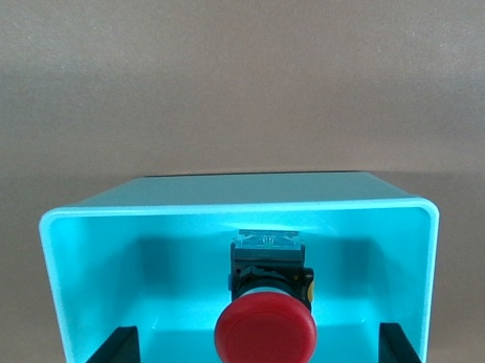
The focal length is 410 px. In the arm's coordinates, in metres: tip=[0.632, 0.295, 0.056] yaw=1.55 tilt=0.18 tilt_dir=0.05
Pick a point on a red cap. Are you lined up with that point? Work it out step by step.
Red cap: at (266, 331)
Where the gripper would land: (261, 334)
Offset right in the picture ≈ 0.003 m
Offset up in the picture ≈ 0.012 m
Picture right, in the arm's axes = (cos(yaw), sin(yaw)) = (cos(1.55), sin(1.55)) = (0.021, 1.000)
Picture up, in the arm's axes = (-sin(yaw), cos(yaw)) = (-1.000, 0.021)
Move = offset right * picture right + offset up * picture up = 0.003 * (0.021, 1.000) + 0.012 * (-1.000, 0.021) = (-0.012, 0.003) m
Goal = tip + move = (0.632, 0.295) + (-0.012, 0.003) = (0.620, 0.298) m
Distance to move = sqrt((-0.012)^2 + 0.003^2) = 0.012 m
Lined up (within 0.02 m)? 0.012 < 0.02, so yes
